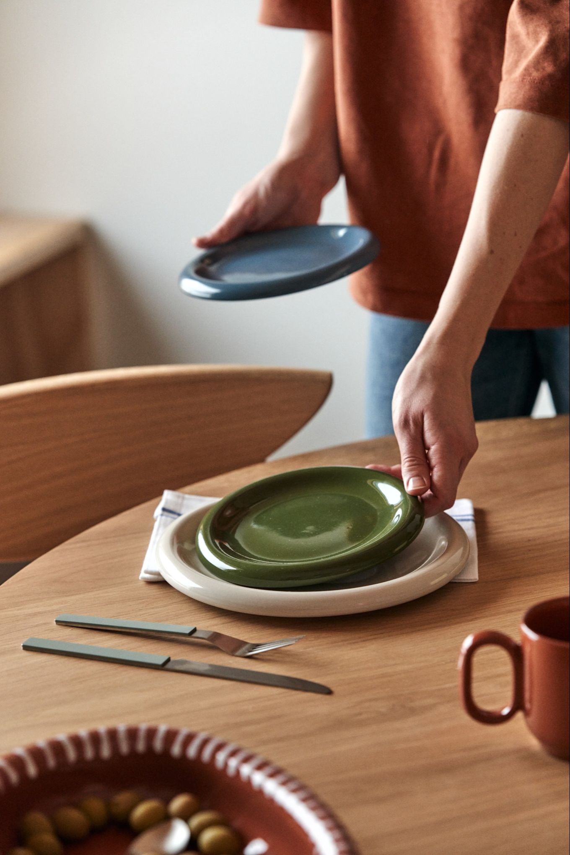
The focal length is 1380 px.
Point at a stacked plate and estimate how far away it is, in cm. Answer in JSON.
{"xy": [313, 545], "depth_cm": 117.7}
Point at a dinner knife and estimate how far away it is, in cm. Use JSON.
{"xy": [171, 664], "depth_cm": 105.3}
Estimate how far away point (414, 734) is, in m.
0.97
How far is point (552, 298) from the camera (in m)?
1.66
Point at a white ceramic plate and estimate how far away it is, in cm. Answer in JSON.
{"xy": [320, 599], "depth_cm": 109.2}
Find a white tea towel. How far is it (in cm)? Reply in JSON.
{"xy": [192, 503], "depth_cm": 132.8}
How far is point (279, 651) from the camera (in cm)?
106.8
